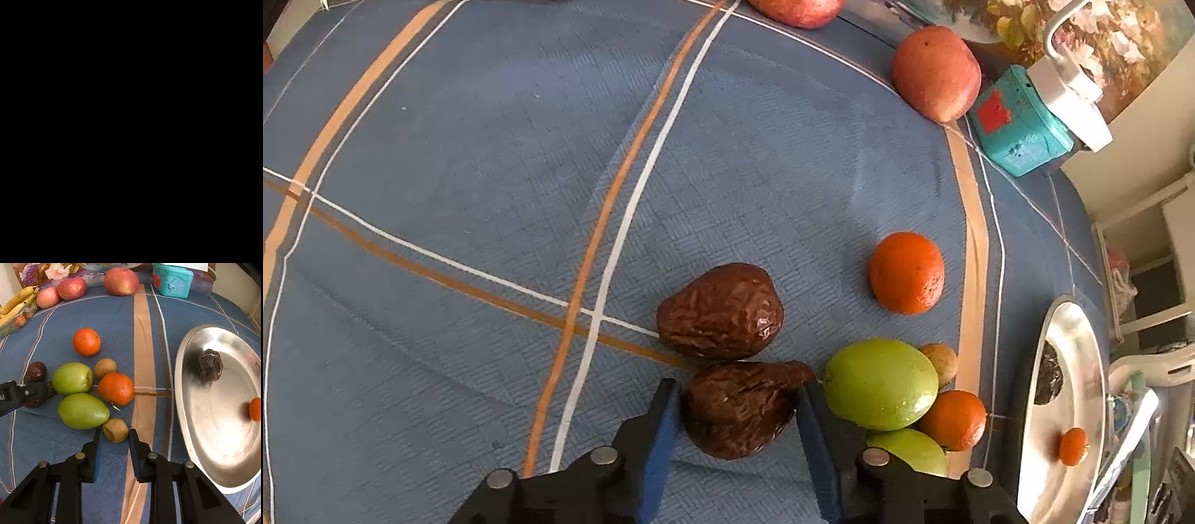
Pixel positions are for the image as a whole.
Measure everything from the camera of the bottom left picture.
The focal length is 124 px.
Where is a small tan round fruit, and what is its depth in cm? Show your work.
Pixel: (116, 429)
Endpoints: (108, 420), (123, 441)
Apparent size = √((123 - 108)² + (441 - 420)²) = 26 px
Physical size ≈ 2.6 cm
Distance from the camera = focal length × physical size / apparent size = 124 × 2.6 / 26 = 12.4 cm
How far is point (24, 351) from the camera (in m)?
0.195
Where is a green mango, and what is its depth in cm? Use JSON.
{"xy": [83, 410], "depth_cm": 11.0}
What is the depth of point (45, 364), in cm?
17.1
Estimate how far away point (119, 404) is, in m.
0.121
